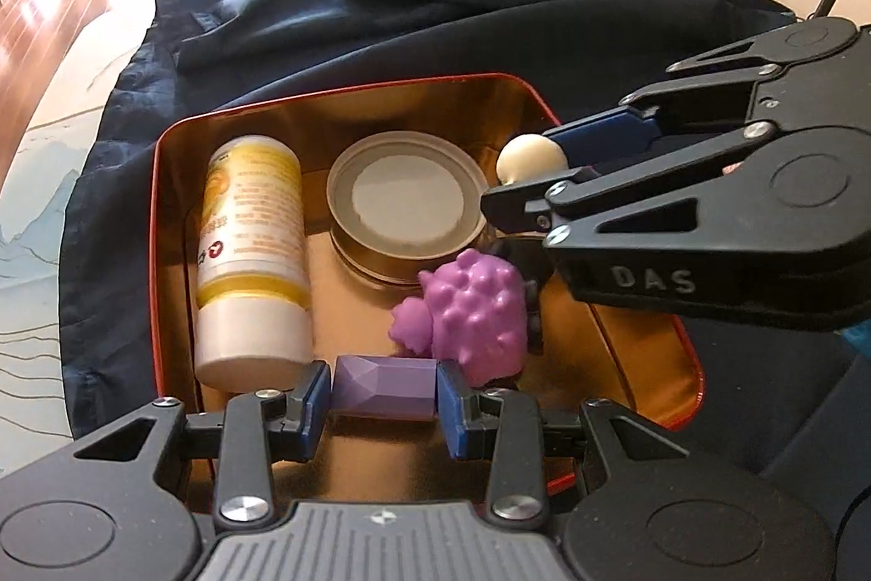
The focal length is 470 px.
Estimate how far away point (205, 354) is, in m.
0.149
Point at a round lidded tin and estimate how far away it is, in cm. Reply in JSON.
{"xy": [408, 201], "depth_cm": 21.5}
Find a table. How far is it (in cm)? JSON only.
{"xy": [123, 261], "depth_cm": 21.6}
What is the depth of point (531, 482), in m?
0.066
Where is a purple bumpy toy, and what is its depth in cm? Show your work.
Location: (470, 322)
Edges: (421, 291), (528, 342)
Size in pixels = sqrt((528 - 421)**2 + (342 - 291)**2) = 119 px
Real size ~ 4.5 cm
Distance from the camera = focal length * real size / size in pixels = 470 * 4.5 / 119 = 17.8 cm
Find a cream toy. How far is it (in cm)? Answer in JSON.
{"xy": [529, 157], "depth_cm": 17.1}
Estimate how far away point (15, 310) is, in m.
0.199
